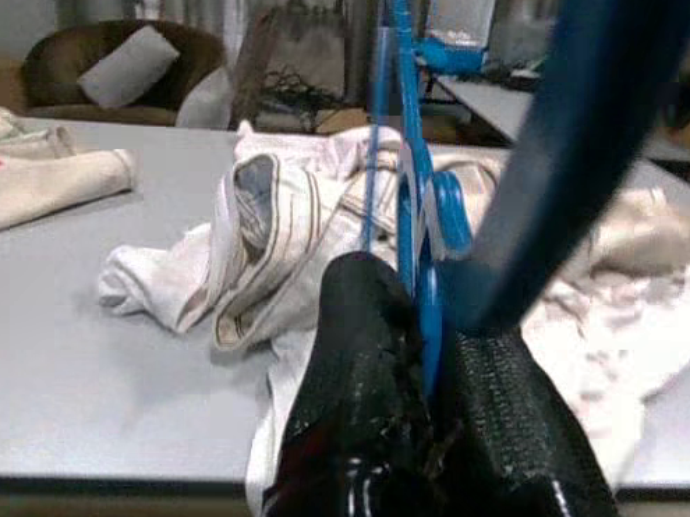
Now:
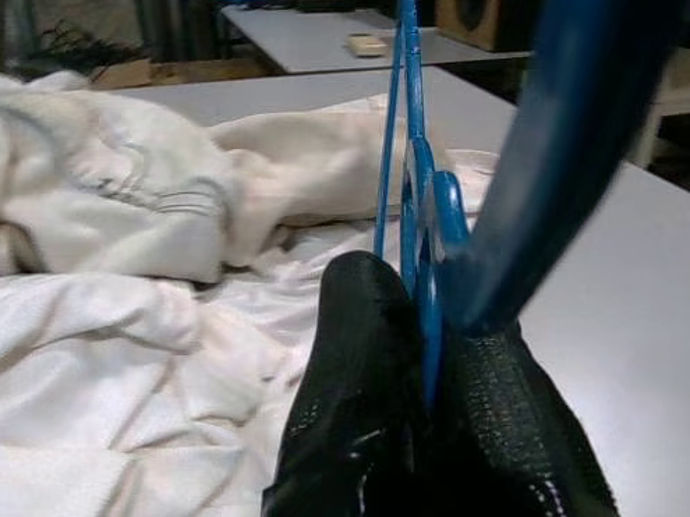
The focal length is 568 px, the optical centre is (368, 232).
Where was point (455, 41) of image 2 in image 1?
[659, 139]
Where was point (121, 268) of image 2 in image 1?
hidden
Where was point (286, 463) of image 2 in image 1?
on the gripper
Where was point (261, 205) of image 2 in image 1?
[611, 251]
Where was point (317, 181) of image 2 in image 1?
[641, 242]
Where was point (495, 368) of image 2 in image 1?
on the gripper
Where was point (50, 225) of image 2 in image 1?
hidden
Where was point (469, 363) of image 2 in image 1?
on the gripper
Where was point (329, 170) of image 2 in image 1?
[649, 236]
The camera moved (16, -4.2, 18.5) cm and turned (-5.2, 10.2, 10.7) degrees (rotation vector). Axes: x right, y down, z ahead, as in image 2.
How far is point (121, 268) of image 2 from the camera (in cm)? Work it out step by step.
In image 1: hidden, so can't triangulate
Estimated depth ≈ 24.3 cm
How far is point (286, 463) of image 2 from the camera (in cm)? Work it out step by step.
In image 1: it moves with the camera, so can't triangulate
Estimated depth ≈ 6.0 cm
